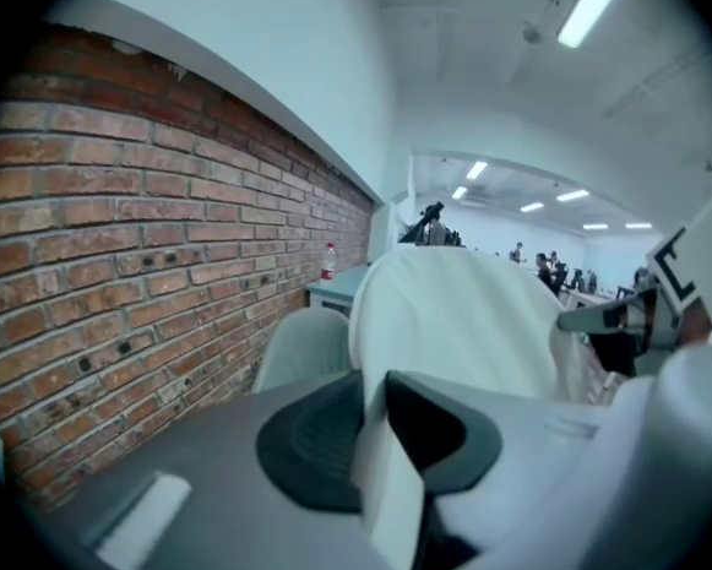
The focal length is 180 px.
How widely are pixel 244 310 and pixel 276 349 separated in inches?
8.88

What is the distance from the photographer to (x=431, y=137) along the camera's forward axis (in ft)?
5.227

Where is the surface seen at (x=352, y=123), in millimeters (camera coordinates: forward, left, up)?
(814, 33, 882)

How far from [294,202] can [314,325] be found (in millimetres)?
545

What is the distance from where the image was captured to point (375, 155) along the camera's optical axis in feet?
4.211

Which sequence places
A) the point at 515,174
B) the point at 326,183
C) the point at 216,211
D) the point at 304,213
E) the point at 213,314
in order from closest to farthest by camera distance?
the point at 216,211 < the point at 213,314 < the point at 304,213 < the point at 326,183 < the point at 515,174

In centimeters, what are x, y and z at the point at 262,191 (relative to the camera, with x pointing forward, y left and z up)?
(58.8, 33.7, 33.2)

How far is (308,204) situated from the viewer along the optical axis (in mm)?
866

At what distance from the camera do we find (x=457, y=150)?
1540 millimetres

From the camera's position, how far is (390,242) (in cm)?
209.5

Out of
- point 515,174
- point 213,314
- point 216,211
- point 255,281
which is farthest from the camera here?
point 515,174

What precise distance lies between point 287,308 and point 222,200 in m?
0.547

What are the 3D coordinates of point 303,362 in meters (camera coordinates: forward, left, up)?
(0.582, 0.177, -0.257)

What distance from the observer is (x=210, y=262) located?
464mm

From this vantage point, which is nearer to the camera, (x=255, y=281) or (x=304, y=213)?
(x=255, y=281)

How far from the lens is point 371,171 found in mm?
1281

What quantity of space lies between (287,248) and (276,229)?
0.108 m

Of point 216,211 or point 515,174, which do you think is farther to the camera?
point 515,174

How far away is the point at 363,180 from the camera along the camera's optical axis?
1.159 metres

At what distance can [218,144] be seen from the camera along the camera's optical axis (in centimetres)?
37.7

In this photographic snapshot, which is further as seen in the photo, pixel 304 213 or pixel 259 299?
pixel 304 213

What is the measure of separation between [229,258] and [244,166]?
0.980 feet

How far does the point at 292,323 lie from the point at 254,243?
1.042ft
